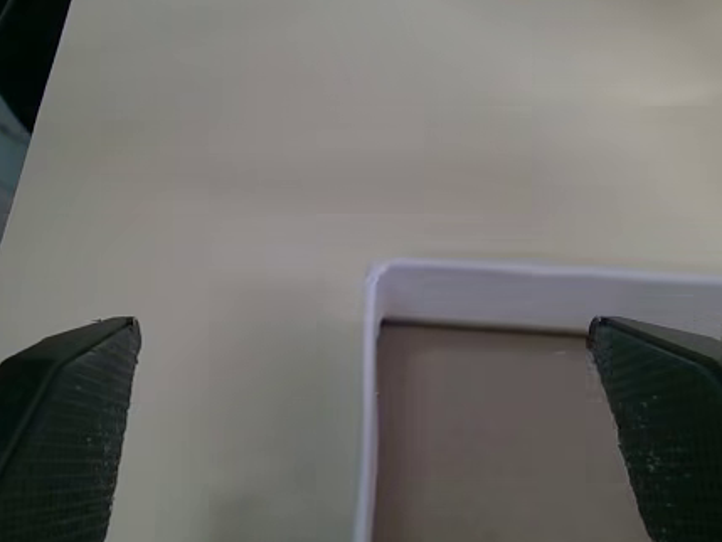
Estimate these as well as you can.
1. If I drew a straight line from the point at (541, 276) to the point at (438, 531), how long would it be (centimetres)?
Around 5.5 centimetres
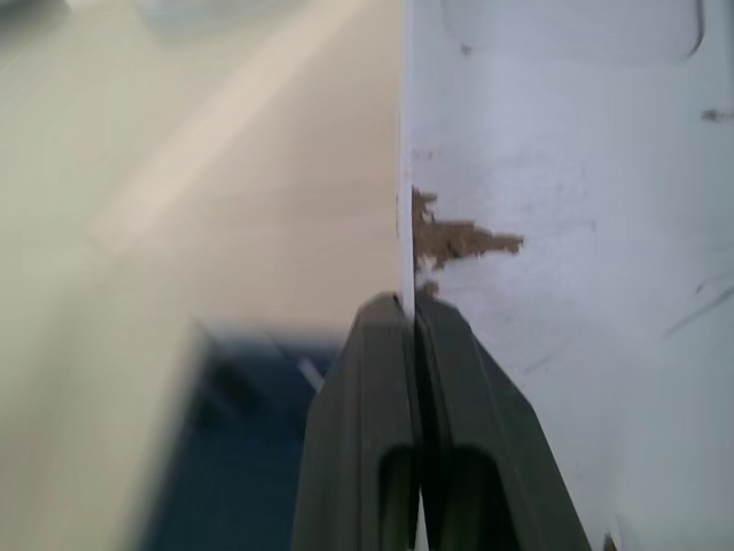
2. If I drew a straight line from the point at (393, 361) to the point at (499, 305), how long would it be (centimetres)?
Around 5.6 centimetres
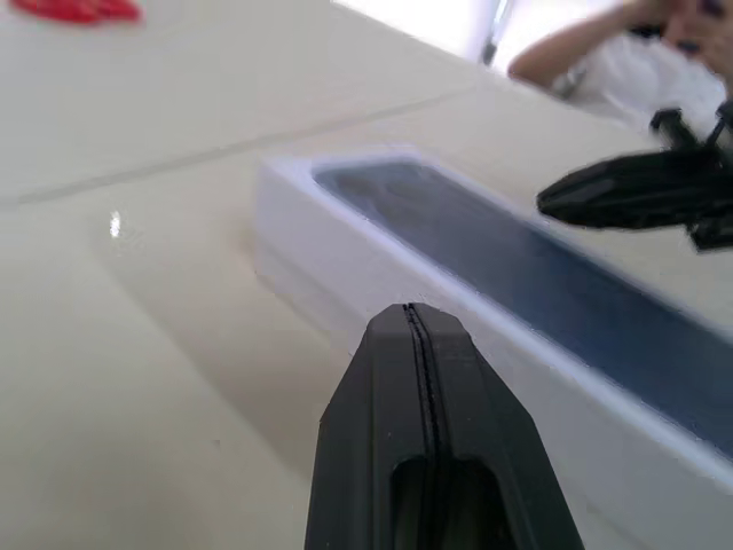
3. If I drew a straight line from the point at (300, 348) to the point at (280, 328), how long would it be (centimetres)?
Around 1.0 centimetres
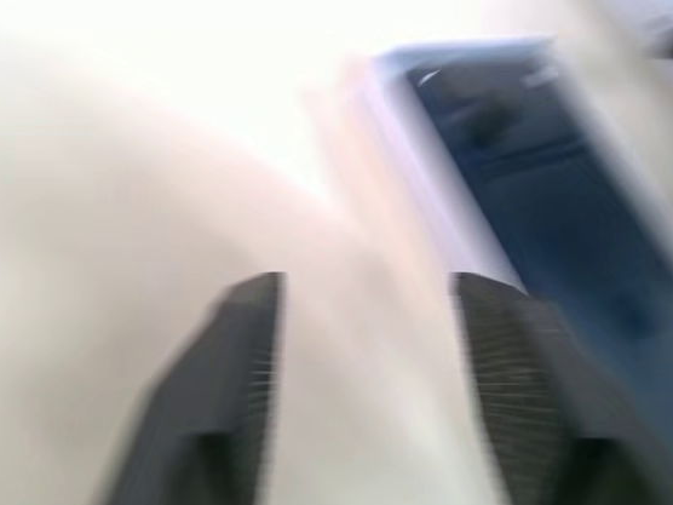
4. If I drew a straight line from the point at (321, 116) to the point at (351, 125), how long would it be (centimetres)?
Around 1.2 centimetres
